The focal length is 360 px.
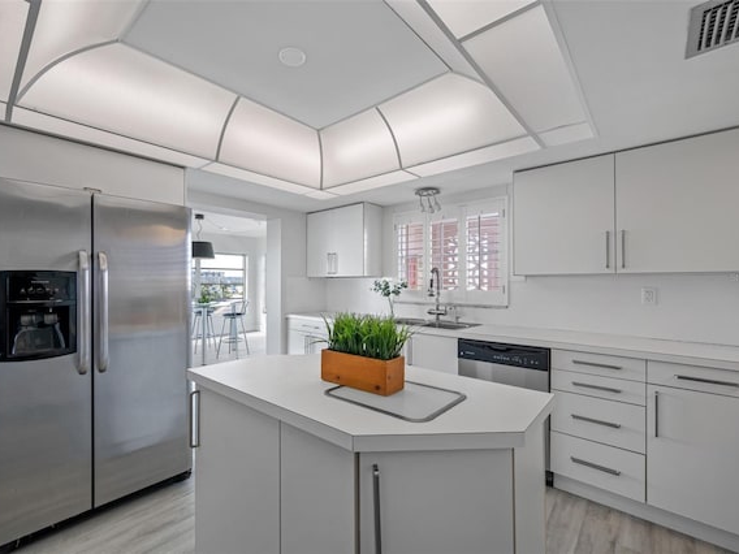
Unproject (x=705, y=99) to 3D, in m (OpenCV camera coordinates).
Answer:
(1.62, -0.86, 1.80)

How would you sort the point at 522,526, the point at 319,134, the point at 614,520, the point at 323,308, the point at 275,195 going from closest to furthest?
the point at 522,526, the point at 614,520, the point at 319,134, the point at 275,195, the point at 323,308

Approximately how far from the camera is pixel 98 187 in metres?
2.18

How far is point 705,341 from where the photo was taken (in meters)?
2.46

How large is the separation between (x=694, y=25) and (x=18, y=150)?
10.1 ft

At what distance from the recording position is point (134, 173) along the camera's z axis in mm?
2343

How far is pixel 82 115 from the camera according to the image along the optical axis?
197 centimetres

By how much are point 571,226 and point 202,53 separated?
2.61m

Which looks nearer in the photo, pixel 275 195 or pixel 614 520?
pixel 614 520

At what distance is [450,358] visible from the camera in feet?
9.66

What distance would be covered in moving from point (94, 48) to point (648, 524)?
4.05 m

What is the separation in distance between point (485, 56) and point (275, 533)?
2003 mm

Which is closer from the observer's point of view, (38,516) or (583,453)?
(38,516)

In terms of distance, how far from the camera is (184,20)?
64.4 inches

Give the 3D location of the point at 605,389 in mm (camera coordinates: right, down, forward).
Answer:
(1443, 689, 2269)

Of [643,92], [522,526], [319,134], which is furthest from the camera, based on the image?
[319,134]

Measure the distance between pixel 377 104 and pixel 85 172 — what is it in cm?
186

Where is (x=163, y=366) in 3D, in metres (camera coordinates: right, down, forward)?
(-1.35, 0.58, 2.35)

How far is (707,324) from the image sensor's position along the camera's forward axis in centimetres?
246

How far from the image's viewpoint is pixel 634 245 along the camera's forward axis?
8.08 ft

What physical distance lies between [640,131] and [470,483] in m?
2.24

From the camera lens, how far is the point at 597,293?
9.43 feet

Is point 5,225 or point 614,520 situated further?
point 614,520
